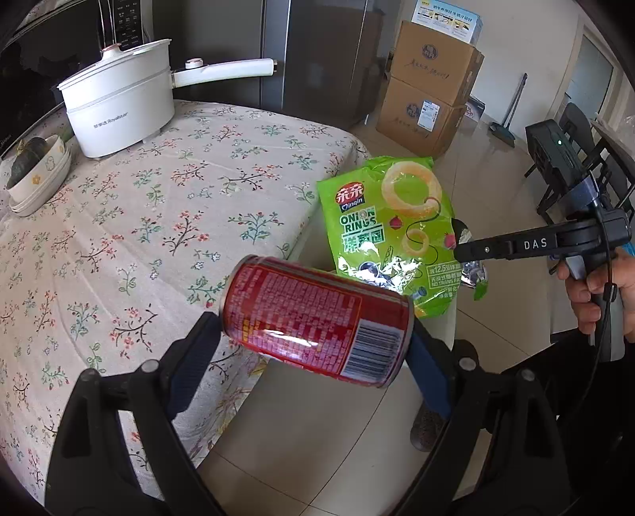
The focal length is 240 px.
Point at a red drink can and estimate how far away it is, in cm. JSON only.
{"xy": [318, 322], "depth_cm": 9.7}
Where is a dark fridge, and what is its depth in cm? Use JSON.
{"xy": [318, 60], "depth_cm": 49.5}
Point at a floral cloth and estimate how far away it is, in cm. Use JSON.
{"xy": [159, 206], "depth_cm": 25.1}
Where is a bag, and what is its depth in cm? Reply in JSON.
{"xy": [393, 230], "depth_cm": 23.1}
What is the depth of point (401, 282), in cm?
22.7
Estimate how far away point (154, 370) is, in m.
0.064
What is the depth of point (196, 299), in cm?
19.3
